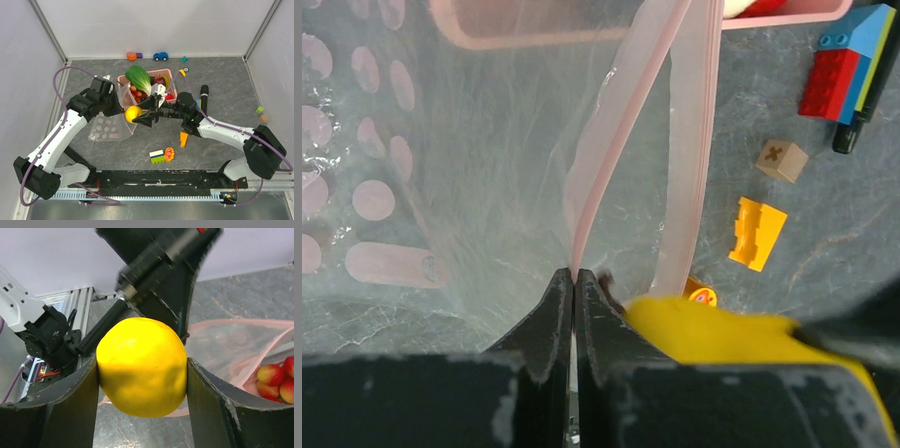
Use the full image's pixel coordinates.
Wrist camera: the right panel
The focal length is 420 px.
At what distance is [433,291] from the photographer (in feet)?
1.076

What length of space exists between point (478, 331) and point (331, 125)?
195mm

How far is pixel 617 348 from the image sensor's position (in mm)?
80

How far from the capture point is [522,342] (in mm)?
82

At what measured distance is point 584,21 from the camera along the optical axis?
329mm

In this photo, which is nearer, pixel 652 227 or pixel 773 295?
pixel 652 227

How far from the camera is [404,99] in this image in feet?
0.947

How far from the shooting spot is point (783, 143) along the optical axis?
1.356 feet

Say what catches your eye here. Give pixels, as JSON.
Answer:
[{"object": "pink zipper", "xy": [618, 135]}]

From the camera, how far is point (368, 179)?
286 mm

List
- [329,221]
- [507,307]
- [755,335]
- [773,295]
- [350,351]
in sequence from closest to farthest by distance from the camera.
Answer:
[755,335], [329,221], [350,351], [507,307], [773,295]

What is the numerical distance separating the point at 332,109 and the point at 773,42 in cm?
37.4

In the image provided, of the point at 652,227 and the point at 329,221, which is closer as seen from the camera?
the point at 329,221

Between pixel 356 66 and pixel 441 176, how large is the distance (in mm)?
92

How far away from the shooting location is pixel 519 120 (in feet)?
1.097

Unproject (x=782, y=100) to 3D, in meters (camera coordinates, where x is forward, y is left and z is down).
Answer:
(0.421, -0.178, -0.122)

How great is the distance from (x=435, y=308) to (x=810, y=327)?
0.928 ft

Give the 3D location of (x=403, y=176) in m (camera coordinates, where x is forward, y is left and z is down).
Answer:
(0.300, 0.145, -0.035)
